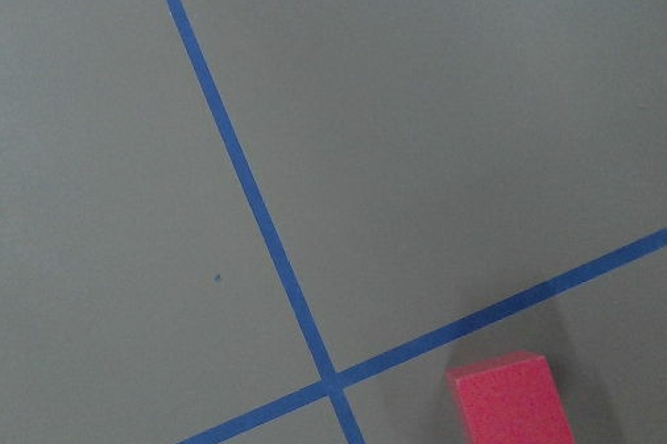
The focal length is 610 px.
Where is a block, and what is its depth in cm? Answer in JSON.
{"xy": [509, 411], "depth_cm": 33.1}
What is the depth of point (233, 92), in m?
0.446
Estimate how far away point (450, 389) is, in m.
0.384
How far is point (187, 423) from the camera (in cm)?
40.0
